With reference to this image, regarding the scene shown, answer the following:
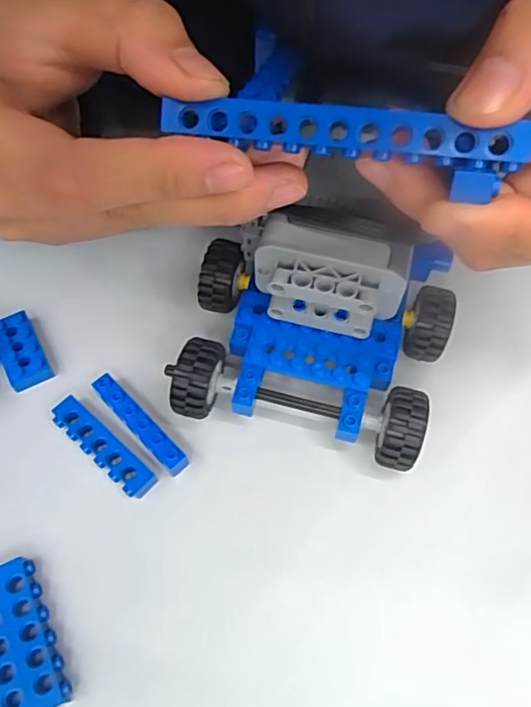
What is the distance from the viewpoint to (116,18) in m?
0.150

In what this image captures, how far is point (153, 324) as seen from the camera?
0.242 m

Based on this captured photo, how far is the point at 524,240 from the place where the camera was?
13.7 centimetres

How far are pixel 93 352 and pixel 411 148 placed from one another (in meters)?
0.150

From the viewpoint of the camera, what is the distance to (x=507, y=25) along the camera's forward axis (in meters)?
0.131

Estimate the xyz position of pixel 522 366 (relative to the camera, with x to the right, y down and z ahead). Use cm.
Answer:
(11.0, 0.6, 23.8)

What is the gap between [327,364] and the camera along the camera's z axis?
208 mm

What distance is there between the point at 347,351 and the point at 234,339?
0.142 feet

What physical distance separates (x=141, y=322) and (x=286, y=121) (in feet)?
0.396

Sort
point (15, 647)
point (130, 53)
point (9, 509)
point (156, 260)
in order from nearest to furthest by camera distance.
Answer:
point (130, 53), point (15, 647), point (9, 509), point (156, 260)

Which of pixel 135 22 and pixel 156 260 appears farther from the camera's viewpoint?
pixel 156 260

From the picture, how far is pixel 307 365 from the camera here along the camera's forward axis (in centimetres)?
20.9

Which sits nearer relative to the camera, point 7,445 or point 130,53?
point 130,53

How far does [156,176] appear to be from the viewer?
0.140m

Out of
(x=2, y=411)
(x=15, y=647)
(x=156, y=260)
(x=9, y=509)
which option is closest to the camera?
(x=15, y=647)

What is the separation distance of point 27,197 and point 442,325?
0.482ft

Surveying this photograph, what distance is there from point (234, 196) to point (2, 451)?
0.441 feet

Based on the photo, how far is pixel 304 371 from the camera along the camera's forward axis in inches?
8.23

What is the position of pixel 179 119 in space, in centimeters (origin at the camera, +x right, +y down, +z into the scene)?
(-2.3, -6.3, 15.2)

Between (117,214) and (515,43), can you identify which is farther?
(117,214)

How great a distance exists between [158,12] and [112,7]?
1.3 centimetres

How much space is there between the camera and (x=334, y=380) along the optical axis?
20.7cm

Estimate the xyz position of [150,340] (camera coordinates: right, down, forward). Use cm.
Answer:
(-4.9, -0.6, 23.8)
